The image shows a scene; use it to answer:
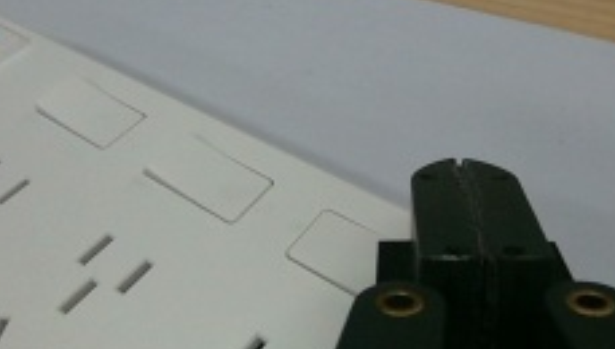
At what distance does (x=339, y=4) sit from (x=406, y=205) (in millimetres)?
100

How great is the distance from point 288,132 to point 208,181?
4.8 cm

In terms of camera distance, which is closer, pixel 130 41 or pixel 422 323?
pixel 422 323

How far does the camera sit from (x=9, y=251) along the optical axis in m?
0.135

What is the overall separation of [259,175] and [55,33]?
148 mm

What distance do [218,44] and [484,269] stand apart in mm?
165

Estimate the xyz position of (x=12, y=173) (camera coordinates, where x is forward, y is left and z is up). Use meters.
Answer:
(0.151, 0.068, 0.000)

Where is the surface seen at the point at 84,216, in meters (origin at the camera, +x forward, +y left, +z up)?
(0.137, 0.047, -0.009)

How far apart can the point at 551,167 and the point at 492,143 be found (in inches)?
0.72

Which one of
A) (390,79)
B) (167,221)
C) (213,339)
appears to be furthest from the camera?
(390,79)

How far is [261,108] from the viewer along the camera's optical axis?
189 mm

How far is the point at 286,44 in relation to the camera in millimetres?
210

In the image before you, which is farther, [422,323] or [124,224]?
[124,224]

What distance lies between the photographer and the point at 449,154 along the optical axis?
0.161m

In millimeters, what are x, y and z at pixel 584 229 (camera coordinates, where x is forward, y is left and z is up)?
(136, -68, -14)

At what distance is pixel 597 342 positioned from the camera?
57mm

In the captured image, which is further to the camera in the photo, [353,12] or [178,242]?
[353,12]

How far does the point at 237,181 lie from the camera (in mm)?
134

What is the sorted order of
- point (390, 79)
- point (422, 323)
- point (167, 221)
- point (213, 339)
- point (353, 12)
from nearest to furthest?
point (422, 323) → point (213, 339) → point (167, 221) → point (390, 79) → point (353, 12)

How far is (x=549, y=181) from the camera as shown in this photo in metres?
0.148

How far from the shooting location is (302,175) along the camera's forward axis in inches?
5.17

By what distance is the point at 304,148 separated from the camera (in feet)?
0.568

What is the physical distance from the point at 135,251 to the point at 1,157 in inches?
2.04
